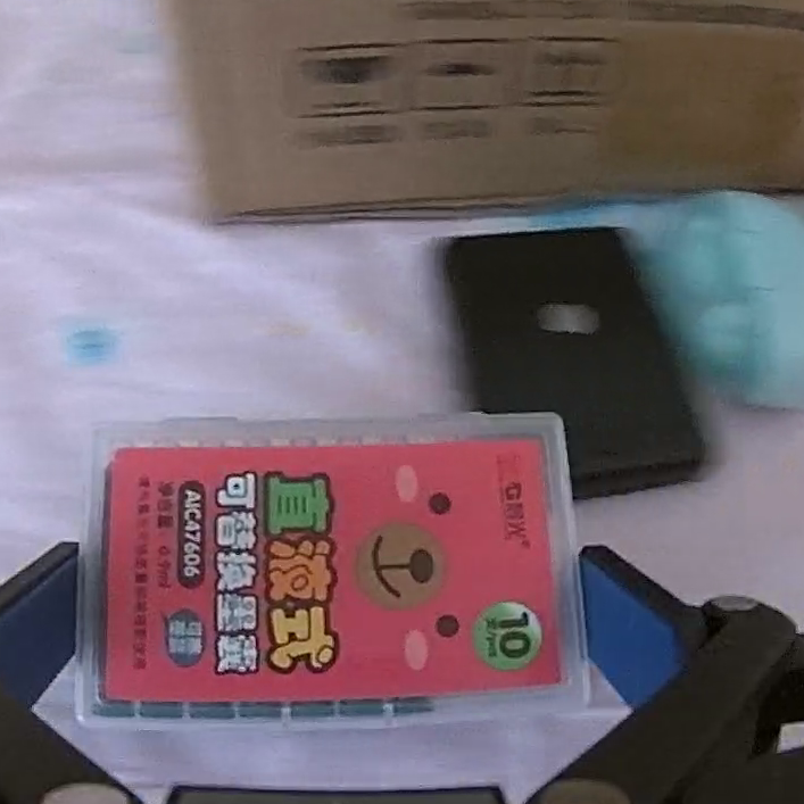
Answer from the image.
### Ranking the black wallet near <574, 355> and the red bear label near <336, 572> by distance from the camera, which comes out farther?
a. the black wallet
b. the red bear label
a

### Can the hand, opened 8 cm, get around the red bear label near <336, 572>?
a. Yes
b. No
a

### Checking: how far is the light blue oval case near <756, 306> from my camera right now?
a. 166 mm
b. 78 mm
a

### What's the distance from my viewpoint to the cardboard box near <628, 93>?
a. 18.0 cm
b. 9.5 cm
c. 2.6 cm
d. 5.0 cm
a

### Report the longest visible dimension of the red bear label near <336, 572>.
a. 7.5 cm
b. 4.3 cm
a

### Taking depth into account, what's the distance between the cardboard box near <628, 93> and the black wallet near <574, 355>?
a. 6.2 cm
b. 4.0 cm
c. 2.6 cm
a

